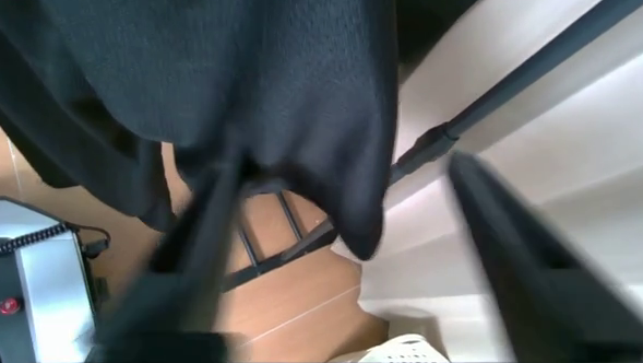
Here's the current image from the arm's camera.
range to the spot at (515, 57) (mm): 508
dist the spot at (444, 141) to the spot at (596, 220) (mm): 268
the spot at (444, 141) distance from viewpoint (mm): 404
